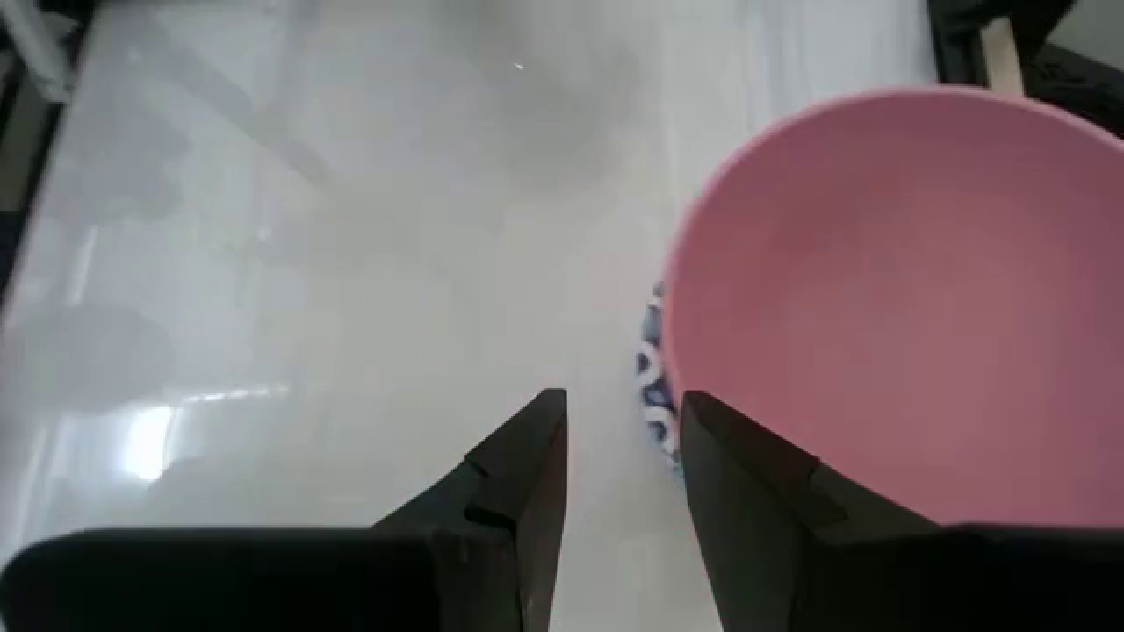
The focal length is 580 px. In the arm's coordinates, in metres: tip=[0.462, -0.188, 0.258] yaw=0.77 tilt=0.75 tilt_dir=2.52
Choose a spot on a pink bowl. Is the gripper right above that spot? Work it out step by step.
Pink bowl: at (942, 255)
Spot straight below the gripper: (649, 499)
Error right in the image: about 0.113 m
Error up in the image: about 0.074 m
Image right, in the arm's axes = (cos(yaw), sin(yaw)) = (cos(0.77), sin(0.77)) = (0.718, 0.696)
Image up, in the arm's axes = (-sin(yaw), cos(yaw)) = (-0.696, 0.718)
Move = error right * image right + error up * image up = 0.113 * (0.718, 0.696) + 0.074 * (-0.696, 0.718) = (0.030, 0.132) m
New position = tip + move = (0.462, -0.188) + (0.030, 0.132) = (0.492, -0.056) m
Distance to move = sqrt(0.030^2 + 0.132^2) = 0.135 m
Lined up (within 0.02 m)? 0.135 >= 0.02, so no
